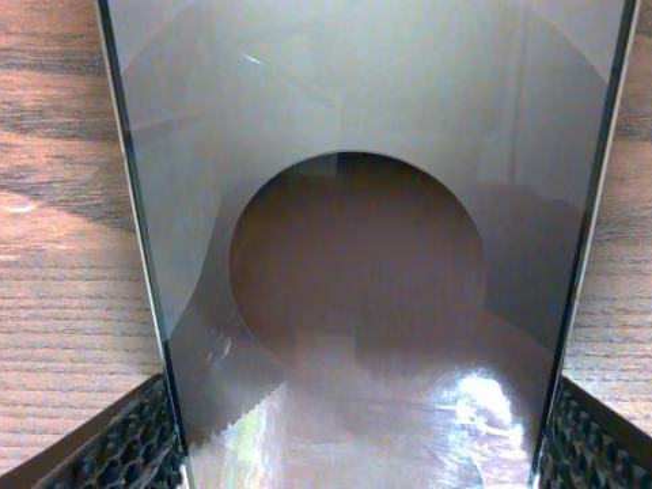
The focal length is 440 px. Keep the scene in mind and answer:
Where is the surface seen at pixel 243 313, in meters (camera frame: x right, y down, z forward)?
(-0.015, 0.013, 0.084)

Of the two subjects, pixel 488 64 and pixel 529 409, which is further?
pixel 529 409

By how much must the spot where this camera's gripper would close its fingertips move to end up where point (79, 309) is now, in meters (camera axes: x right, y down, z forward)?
(-0.060, -0.020, 0.003)

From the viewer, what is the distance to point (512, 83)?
6.4cm

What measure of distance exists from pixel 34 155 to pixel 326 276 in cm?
5.8

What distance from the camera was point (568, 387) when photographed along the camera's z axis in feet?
0.262

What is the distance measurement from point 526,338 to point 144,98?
0.254 feet

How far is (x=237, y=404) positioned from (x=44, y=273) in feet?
0.155

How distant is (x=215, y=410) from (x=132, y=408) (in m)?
0.017

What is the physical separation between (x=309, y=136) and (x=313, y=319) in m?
0.033

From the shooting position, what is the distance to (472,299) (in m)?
0.078

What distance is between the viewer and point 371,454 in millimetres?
93

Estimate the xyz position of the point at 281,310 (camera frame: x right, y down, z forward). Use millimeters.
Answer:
(-8, 12, 83)

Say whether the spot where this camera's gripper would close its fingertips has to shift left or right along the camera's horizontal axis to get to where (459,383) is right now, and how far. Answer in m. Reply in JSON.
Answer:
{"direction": "right", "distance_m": 0.017}

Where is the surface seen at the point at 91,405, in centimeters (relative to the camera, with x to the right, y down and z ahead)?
(-5.4, 3.7, 10.7)

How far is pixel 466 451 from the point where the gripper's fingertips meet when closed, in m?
0.023

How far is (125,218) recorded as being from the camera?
0.088 metres

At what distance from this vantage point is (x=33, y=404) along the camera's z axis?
0.109m

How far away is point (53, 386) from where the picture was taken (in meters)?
0.106

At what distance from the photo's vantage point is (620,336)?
8.5 cm

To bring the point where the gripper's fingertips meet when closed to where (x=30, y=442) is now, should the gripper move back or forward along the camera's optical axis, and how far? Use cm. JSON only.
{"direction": "forward", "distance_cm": 1.9}

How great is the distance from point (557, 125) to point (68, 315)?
0.102m

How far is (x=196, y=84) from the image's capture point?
2.76 inches
